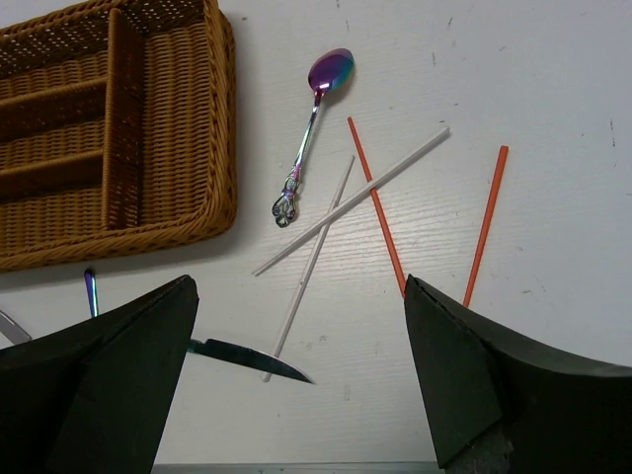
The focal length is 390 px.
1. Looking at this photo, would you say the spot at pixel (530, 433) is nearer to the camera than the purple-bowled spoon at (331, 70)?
yes
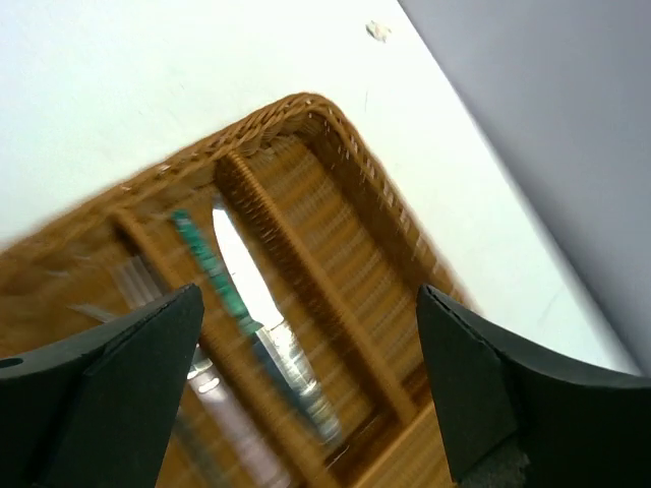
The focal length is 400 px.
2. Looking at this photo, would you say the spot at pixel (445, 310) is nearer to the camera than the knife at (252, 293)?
yes
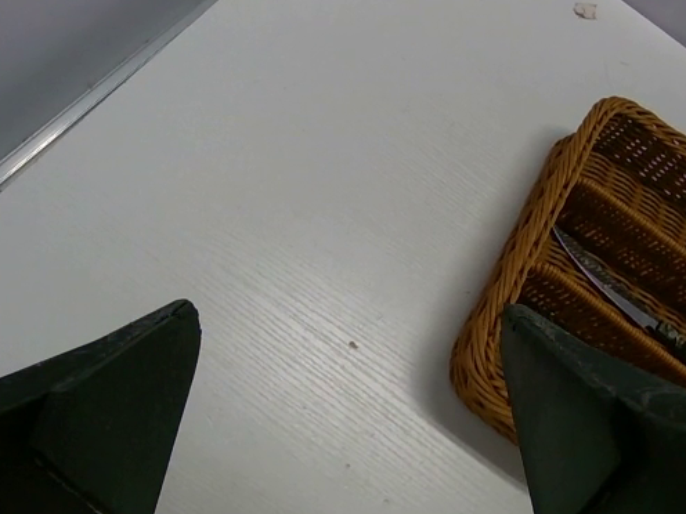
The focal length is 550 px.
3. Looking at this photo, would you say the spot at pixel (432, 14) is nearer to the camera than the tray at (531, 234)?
no
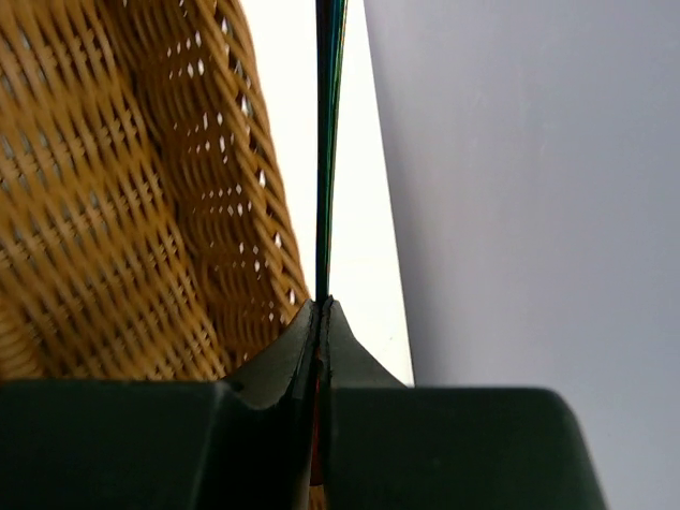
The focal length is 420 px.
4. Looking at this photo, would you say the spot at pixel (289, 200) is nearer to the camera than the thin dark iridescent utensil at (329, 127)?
no
